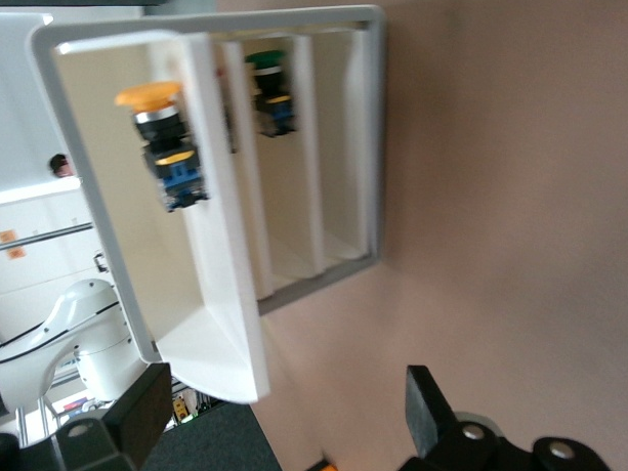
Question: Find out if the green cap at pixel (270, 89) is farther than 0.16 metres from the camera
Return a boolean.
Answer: True

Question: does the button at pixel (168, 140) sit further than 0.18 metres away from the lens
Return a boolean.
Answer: True

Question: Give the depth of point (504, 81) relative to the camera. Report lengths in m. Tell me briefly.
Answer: Close to 0.297 metres.

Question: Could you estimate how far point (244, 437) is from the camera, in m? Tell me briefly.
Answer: 1.258 metres, roughly.

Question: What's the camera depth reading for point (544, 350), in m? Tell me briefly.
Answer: Close to 0.332 metres.

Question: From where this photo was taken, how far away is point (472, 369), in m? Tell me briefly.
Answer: It's about 0.410 metres away.

